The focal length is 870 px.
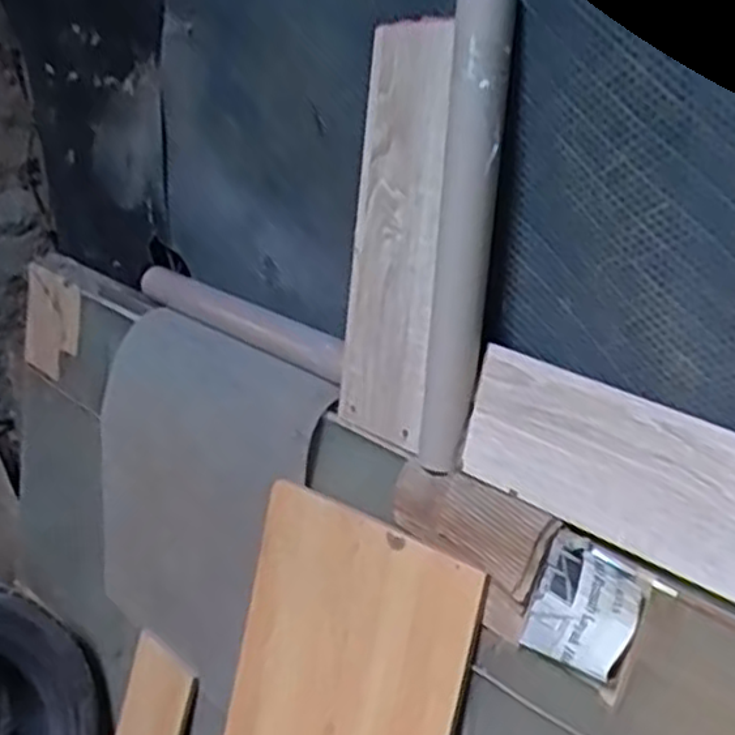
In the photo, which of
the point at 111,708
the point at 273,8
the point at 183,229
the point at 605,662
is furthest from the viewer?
the point at 111,708

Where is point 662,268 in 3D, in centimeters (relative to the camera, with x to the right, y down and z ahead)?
(28.3, -9.5, 83.5)

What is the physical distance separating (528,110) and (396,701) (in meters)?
0.708

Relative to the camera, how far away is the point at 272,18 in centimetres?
116.1

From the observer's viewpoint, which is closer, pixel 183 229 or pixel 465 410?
pixel 465 410

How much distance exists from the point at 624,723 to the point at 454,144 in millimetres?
625

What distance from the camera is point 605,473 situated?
0.878 meters

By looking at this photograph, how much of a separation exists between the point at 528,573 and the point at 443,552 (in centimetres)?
12.4

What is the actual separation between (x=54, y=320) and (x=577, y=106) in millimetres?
1123

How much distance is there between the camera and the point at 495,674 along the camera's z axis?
0.990 metres

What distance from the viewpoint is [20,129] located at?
1908 millimetres

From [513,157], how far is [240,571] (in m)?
0.898

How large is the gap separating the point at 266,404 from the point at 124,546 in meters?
0.387

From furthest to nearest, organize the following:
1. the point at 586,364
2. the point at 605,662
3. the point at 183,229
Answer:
1. the point at 183,229
2. the point at 586,364
3. the point at 605,662

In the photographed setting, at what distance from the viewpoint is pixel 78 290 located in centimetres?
156.9

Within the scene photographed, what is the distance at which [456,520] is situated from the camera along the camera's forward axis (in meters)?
1.003

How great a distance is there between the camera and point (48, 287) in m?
1.637

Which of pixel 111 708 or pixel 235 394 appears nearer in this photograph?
pixel 235 394

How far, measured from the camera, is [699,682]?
32.10 inches

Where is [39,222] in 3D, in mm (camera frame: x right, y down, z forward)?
(-667, -292, 1844)

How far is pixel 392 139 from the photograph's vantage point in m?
1.021

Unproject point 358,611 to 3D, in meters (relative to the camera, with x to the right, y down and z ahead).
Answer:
(-0.012, 0.314, 1.102)

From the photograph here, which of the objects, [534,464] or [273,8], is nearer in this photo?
[534,464]
